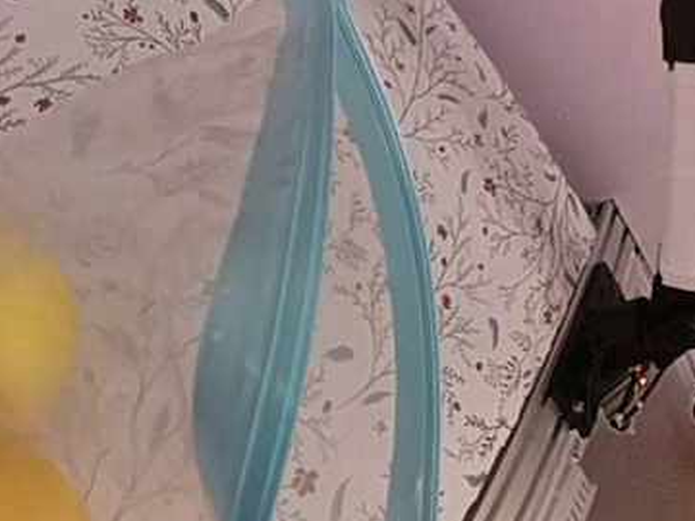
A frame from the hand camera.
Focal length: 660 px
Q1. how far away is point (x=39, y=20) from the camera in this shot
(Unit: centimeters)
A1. 33.5 centimeters

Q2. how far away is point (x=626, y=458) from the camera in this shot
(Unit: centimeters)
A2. 61.8 centimeters

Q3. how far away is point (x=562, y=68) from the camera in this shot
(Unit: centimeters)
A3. 69.8 centimeters

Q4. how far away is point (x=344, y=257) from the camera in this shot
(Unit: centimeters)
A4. 43.4 centimeters

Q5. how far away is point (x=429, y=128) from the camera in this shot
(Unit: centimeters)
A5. 54.9 centimeters

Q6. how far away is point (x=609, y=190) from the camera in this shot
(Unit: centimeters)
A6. 75.5 centimeters

